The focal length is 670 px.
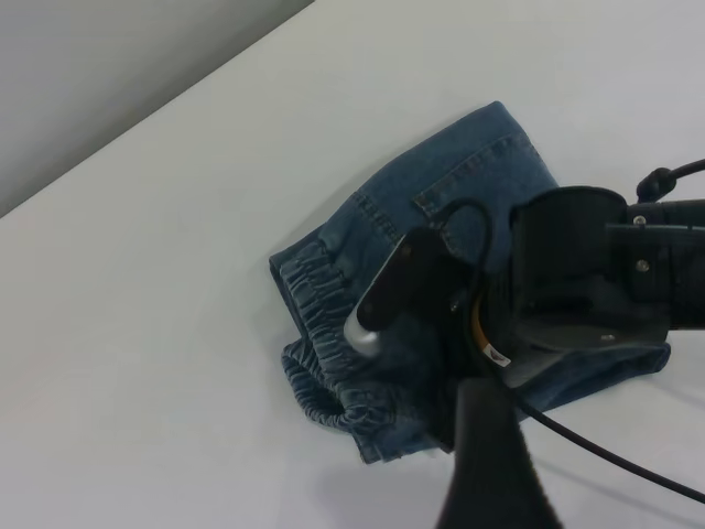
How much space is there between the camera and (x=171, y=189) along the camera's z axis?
544mm

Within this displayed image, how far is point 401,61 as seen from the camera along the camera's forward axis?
1.831ft

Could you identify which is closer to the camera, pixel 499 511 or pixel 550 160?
pixel 499 511

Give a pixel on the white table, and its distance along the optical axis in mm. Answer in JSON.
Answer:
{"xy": [165, 277], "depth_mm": 525}

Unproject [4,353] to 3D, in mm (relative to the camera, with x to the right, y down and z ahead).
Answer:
(-269, 61, 516)

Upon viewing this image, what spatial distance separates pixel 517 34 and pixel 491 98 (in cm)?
6.3

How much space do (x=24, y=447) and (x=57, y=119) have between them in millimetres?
254

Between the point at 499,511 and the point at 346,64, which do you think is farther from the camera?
the point at 346,64

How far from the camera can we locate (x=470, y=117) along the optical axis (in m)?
0.516

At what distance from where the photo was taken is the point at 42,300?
0.526m

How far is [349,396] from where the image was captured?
432 millimetres

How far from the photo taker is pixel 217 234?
530mm

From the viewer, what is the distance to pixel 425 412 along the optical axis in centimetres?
43.0

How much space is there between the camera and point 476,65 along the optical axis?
0.550m

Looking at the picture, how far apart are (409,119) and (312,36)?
115 mm

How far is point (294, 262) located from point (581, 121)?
0.247 meters

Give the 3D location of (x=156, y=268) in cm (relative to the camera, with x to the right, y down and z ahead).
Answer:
(-15.8, -0.3, 52.7)
